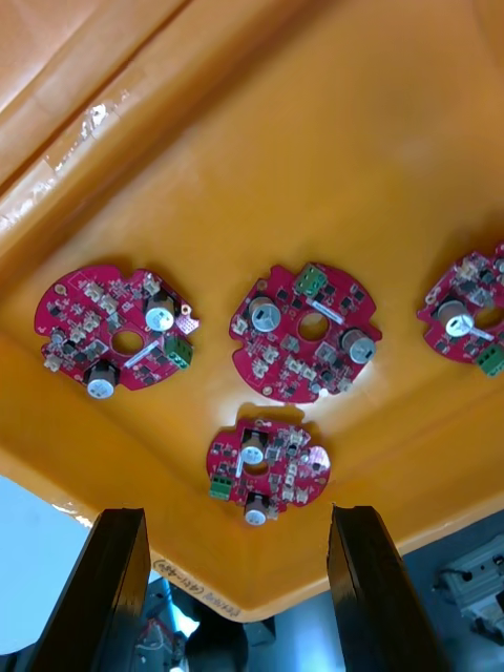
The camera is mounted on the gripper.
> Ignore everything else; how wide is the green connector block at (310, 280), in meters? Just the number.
0.014
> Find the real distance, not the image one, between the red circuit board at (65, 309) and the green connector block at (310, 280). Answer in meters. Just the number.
0.138
